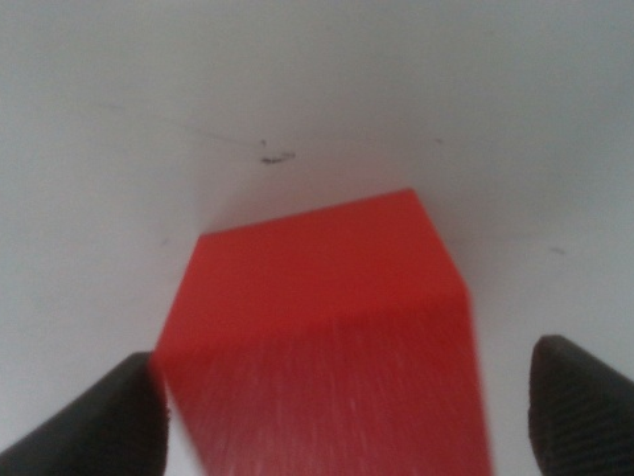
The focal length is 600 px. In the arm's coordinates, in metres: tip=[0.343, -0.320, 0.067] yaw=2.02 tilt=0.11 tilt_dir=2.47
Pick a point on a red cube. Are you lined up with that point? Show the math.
Red cube: pixel (334, 332)
Where the gripper would land: (359, 384)
Gap right in the picture: about -0.006 m
Gap up in the picture: about 0.020 m
Picture right, in the arm's axes = (cos(yaw), sin(yaw)) = (cos(2.02), sin(2.02)) = (-0.434, 0.901)
Picture up, in the arm's axes = (-sin(yaw), cos(yaw)) = (-0.901, -0.434)
Move = gap right * picture right + gap up * picture up = -0.006 * (-0.434, 0.901) + 0.020 * (-0.901, -0.434) = (-0.015, -0.014) m
New position = tip + move = (0.343, -0.320) + (-0.015, -0.014) = (0.328, -0.334) m
Length of the move = sqrt((-0.015)^2 + (-0.014)^2) = 0.021 m
Lined up (within 0.02 m)? 0.021 >= 0.02, so no
